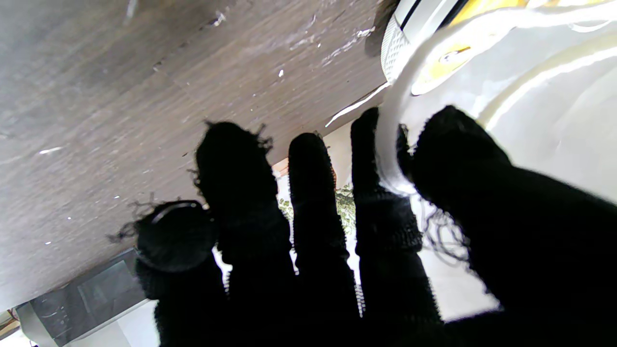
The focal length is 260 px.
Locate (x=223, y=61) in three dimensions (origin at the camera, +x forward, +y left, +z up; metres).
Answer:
(0.129, 0.040, 0.057)

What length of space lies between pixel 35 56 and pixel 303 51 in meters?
0.12

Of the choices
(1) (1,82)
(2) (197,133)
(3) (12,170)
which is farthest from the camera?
(2) (197,133)

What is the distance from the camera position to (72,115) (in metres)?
0.11

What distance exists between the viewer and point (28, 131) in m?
0.11

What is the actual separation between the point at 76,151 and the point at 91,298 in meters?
0.56

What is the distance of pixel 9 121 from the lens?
97 mm

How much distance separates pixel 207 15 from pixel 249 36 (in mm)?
26

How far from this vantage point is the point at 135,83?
0.371 ft

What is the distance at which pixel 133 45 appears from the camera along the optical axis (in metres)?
0.09

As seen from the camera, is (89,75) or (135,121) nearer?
(89,75)

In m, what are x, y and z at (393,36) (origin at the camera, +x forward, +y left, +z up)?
(0.168, -0.056, 0.091)

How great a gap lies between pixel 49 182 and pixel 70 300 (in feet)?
1.80

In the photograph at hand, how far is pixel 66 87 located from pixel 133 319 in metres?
0.60

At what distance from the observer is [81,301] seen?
1.725 feet

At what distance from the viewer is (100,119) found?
124 millimetres

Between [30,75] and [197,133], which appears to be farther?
[197,133]

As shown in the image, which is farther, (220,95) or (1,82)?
(220,95)

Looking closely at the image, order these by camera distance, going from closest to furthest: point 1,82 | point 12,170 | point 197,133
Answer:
point 1,82
point 12,170
point 197,133

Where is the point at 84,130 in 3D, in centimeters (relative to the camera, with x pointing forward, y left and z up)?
(12.6, 10.7, 2.3)

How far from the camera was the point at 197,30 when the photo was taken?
102 mm

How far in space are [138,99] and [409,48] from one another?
0.506ft

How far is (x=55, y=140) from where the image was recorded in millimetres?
121
